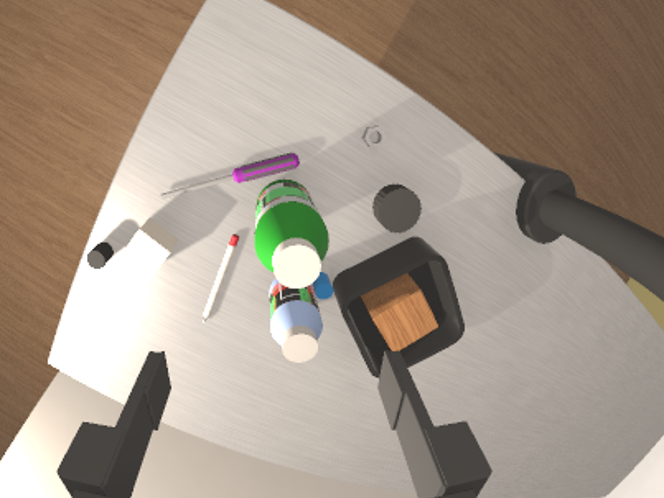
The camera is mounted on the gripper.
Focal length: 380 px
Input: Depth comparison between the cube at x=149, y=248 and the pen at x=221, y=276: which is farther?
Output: the pen
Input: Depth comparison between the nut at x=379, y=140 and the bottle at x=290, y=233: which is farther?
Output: the nut
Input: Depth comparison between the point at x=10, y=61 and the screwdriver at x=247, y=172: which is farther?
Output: the point at x=10, y=61
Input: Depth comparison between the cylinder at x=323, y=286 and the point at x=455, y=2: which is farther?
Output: the point at x=455, y=2
